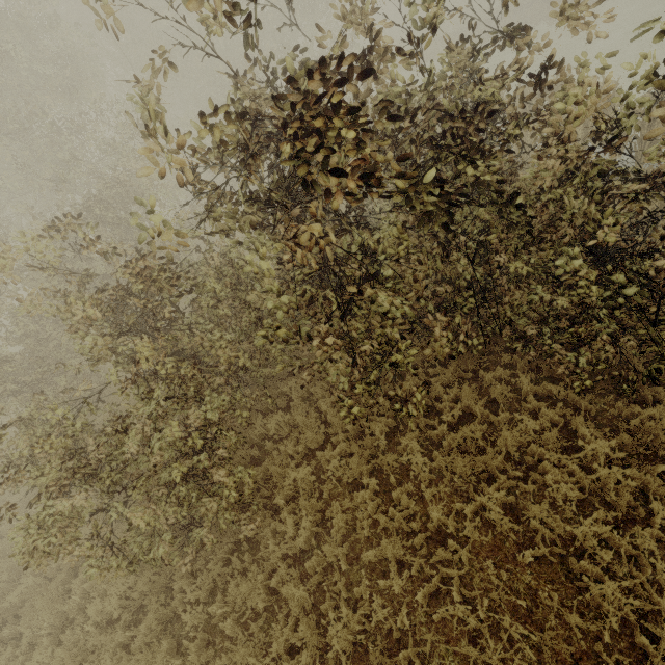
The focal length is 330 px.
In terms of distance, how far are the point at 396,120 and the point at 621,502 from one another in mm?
5992

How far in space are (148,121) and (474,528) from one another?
281 inches

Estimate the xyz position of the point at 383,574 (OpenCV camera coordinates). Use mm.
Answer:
(866, 4067, 5598)

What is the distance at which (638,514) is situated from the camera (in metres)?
4.89

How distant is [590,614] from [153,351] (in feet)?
25.2

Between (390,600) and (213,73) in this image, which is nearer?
(390,600)

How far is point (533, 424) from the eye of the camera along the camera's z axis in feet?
19.4

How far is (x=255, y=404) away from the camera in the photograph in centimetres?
884

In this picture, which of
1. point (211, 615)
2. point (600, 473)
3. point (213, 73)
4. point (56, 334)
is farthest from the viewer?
point (213, 73)

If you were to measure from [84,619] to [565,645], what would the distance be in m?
8.79

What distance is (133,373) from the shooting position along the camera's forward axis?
5367 millimetres

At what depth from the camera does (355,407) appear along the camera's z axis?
18.7 ft

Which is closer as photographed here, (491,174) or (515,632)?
(491,174)

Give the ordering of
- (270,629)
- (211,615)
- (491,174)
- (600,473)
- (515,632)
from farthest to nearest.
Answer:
(211,615)
(270,629)
(600,473)
(515,632)
(491,174)

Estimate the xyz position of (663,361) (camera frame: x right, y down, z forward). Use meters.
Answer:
(4.21, 0.36, 4.23)

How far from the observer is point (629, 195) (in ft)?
12.6

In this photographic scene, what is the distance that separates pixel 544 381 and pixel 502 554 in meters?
3.21

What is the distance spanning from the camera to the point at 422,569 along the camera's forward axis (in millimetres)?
5441

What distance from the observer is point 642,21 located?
814 inches

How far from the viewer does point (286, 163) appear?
2.47m

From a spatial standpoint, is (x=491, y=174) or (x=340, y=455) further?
(x=340, y=455)
